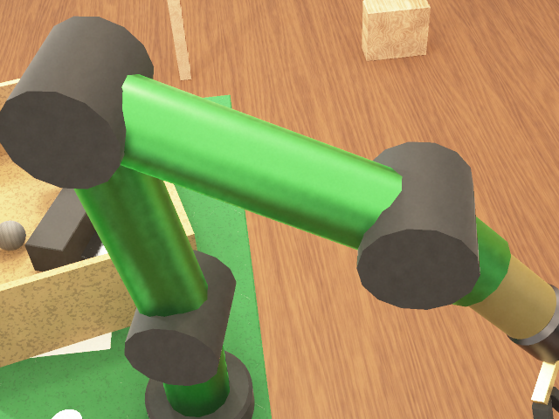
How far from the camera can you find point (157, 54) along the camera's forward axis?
3.033 meters

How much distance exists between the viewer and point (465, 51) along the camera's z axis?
9.658 feet

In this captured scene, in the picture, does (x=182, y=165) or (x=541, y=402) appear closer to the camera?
(x=182, y=165)

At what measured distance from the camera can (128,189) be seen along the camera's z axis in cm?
58.7

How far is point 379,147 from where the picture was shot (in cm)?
255.9

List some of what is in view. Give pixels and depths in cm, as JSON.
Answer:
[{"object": "block", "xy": [60, 233], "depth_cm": 97.1}]

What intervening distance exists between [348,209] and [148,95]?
0.163m

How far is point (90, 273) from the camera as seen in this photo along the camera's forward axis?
0.848m

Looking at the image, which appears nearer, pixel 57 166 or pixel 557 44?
pixel 57 166

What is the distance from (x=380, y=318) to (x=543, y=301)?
1.446 metres

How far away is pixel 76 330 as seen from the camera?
898 mm

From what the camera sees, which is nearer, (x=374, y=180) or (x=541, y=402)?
(x=374, y=180)

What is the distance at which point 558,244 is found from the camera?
2207 mm

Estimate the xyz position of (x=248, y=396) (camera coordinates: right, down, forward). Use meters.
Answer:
(-0.032, 0.196, 0.809)

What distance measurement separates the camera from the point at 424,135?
259.0cm

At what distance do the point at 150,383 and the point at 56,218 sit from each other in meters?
0.282

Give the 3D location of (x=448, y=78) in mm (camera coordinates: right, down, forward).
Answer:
(615, -475, 2818)

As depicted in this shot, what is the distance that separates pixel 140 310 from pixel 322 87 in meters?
2.211
